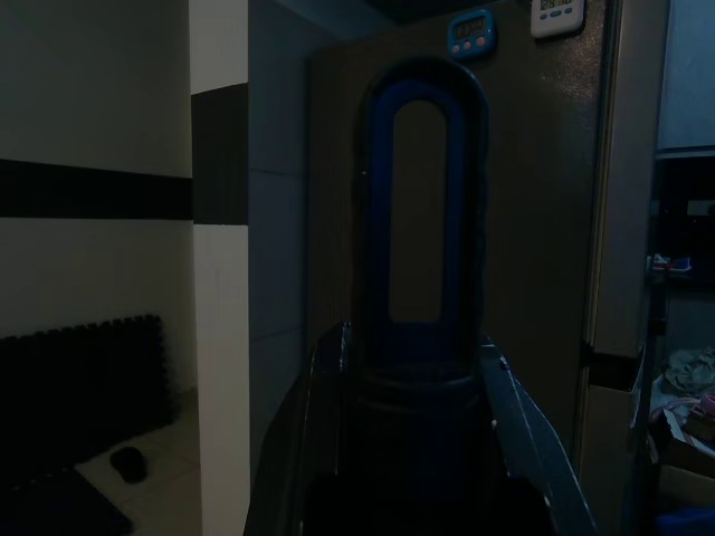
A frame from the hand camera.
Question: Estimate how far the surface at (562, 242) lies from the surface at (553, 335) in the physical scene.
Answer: 0.116 m

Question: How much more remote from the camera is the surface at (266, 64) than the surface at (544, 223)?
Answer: 0.168 m

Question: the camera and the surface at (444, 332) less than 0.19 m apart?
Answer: yes

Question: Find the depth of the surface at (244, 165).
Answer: 0.721 m

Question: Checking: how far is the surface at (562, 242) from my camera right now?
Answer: 0.546 m

